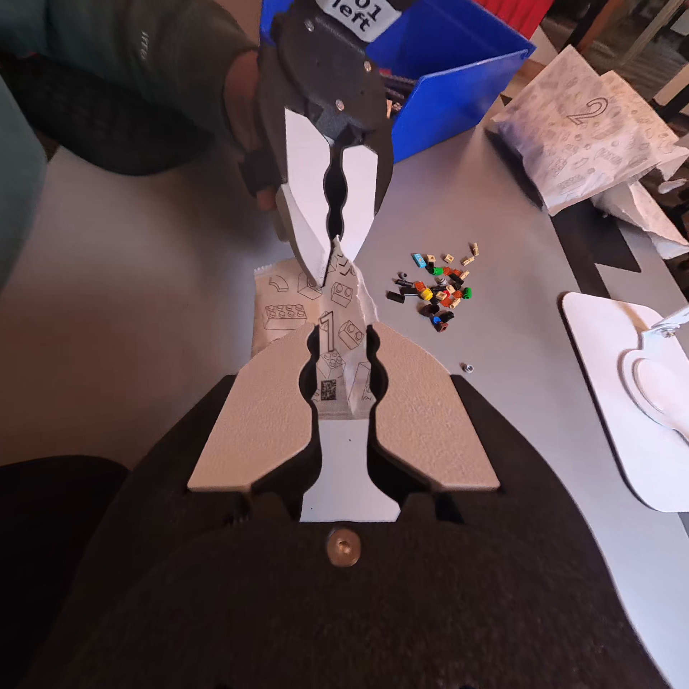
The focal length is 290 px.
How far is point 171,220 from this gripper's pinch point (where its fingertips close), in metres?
0.208

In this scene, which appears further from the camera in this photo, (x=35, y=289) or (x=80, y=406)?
(x=35, y=289)

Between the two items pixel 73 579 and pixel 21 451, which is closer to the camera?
pixel 73 579

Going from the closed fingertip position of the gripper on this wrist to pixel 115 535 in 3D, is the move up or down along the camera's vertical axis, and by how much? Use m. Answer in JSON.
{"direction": "down", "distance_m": 0.044}

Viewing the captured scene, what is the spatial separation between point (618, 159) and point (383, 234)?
1.065 ft

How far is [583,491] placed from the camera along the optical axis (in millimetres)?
240

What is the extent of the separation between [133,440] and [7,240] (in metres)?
0.165

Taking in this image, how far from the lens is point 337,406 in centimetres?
14.9

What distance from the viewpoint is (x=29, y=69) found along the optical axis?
0.842 feet

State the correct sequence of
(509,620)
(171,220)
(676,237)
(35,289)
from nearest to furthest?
1. (509,620)
2. (35,289)
3. (171,220)
4. (676,237)

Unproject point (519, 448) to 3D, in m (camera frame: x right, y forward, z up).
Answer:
(0.043, 0.071, -0.025)

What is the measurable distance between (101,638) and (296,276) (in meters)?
0.159

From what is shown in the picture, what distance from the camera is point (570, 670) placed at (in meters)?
0.038

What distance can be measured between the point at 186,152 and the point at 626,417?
496 millimetres

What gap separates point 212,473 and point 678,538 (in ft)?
1.257

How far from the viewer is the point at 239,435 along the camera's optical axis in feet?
0.244

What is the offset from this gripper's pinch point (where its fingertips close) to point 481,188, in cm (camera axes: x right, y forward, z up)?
(18.9, 25.4, 20.7)

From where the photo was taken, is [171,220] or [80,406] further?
[171,220]

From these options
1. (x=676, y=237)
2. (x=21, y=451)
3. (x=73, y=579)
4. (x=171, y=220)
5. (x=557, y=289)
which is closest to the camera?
(x=73, y=579)

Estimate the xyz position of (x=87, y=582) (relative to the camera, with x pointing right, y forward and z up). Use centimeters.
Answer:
(-4.3, 4.9, -4.0)

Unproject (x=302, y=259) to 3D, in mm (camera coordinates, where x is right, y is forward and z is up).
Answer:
(-24, 162, 47)

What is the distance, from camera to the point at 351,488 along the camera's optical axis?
0.196 meters

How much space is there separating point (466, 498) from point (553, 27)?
14.452 feet

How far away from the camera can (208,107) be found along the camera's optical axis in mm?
226

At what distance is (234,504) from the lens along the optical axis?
0.198 feet

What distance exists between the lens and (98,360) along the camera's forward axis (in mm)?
190

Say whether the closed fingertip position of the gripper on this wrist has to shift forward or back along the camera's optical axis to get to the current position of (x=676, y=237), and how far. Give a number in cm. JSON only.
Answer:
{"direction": "forward", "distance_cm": 29.2}
